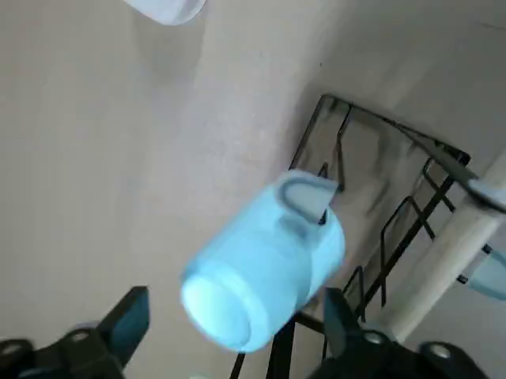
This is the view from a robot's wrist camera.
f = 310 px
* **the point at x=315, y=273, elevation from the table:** 15 cm
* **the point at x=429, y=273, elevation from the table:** 18 cm
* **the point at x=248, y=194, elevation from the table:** 0 cm
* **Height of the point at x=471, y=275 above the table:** 16 cm
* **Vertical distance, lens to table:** 28 cm
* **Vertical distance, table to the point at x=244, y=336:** 18 cm
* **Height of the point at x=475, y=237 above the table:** 18 cm
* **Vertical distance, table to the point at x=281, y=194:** 15 cm
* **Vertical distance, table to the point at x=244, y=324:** 18 cm
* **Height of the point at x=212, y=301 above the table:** 18 cm
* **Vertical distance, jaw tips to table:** 16 cm
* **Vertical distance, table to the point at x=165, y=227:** 0 cm
